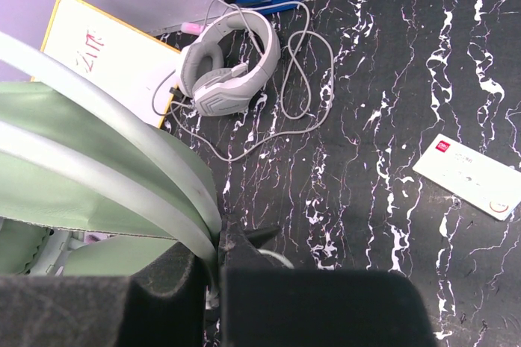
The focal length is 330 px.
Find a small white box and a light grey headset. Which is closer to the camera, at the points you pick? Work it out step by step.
Small white box: at (486, 183), depth ≈ 37.8 cm
Light grey headset: at (220, 87), depth ≈ 56.8 cm
Depths: 37.8 < 56.8
Closer to the camera: small white box
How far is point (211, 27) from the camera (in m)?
0.643
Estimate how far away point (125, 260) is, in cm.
16.8
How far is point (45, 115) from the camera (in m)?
0.095
